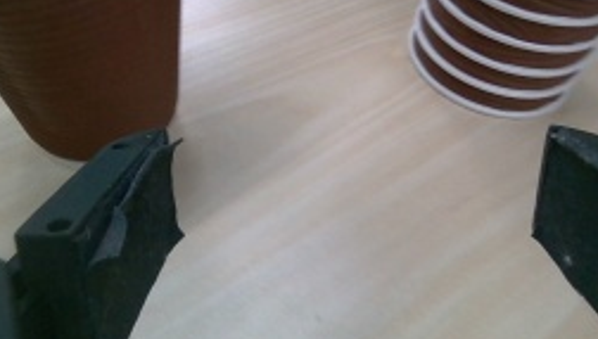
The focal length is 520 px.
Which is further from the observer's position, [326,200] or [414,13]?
[414,13]

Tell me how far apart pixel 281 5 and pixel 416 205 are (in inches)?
5.70

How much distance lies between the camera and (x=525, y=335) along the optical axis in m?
0.19

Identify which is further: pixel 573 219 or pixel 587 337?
pixel 587 337

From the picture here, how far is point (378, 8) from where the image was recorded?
0.30 m

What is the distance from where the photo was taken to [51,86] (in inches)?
6.80

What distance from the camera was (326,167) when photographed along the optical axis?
22.7 centimetres

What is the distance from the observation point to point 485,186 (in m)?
0.23

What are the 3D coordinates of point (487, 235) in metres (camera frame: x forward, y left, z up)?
(0.214, -0.078, -0.027)

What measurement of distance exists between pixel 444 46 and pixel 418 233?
0.09m

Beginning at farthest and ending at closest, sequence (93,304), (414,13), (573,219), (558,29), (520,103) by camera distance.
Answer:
(414,13)
(520,103)
(558,29)
(573,219)
(93,304)

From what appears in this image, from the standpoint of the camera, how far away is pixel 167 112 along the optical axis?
0.22 m

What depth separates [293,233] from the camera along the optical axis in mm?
207

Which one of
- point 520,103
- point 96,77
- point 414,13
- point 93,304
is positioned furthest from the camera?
point 414,13

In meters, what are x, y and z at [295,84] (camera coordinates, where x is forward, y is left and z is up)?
(0.256, 0.002, 0.043)

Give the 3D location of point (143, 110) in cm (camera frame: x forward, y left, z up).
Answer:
(20.4, 6.1, 2.4)

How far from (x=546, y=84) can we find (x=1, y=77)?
22.8cm

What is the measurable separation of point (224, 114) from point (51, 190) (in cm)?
7.9

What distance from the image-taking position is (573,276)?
90 mm

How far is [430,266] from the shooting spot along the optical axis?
0.667ft

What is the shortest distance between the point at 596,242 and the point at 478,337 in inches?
4.64

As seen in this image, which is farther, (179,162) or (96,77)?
(179,162)

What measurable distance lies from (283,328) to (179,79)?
115 millimetres
